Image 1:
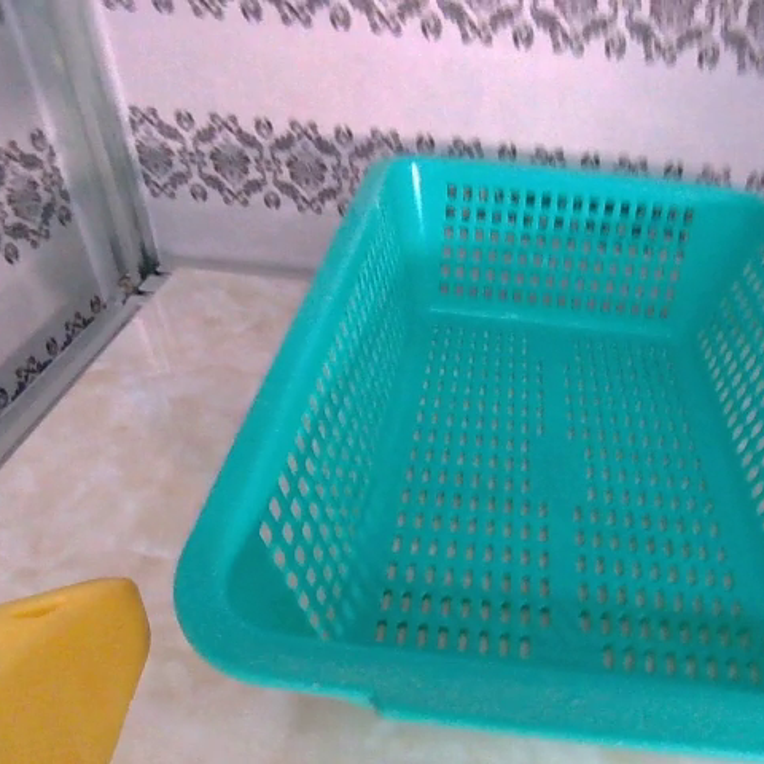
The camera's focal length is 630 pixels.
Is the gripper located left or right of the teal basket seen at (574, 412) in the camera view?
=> Left.
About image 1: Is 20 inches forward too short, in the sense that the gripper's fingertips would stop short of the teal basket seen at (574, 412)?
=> No.
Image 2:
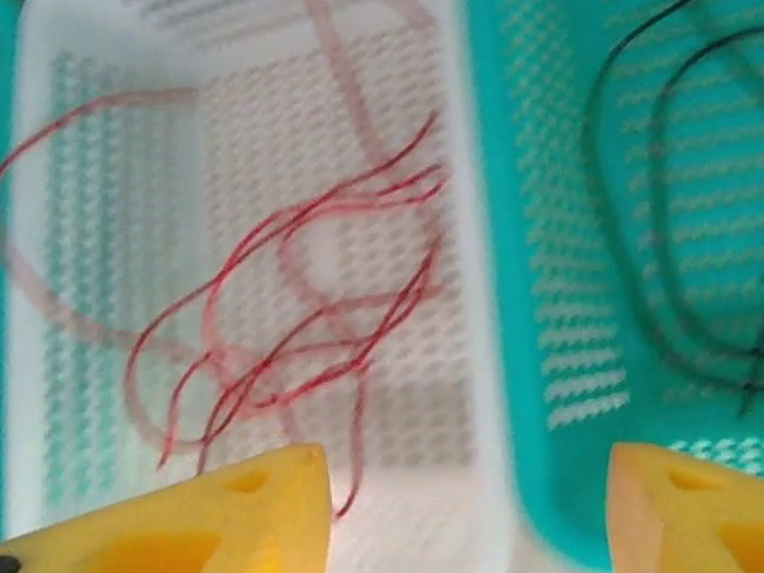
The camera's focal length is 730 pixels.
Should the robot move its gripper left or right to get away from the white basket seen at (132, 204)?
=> Right.
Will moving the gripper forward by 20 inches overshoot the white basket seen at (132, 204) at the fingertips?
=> Yes.
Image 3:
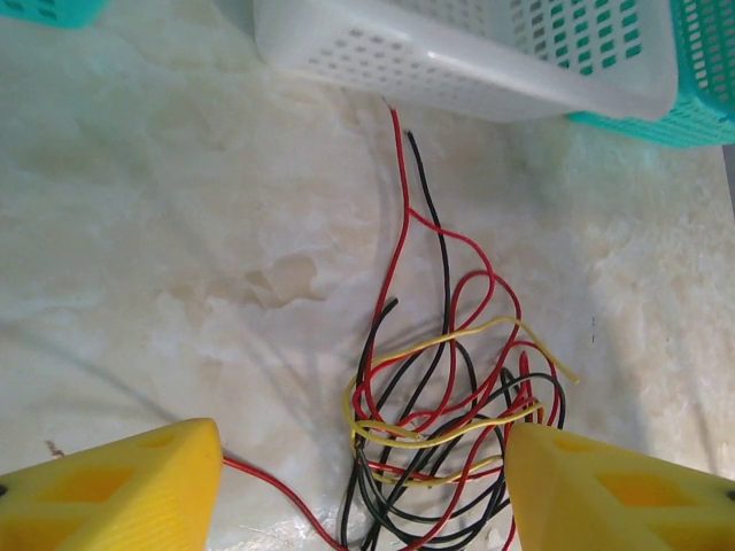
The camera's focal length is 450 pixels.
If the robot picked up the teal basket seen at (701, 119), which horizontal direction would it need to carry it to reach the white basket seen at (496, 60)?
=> Left.
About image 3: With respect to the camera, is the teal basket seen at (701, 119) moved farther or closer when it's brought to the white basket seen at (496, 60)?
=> Closer.
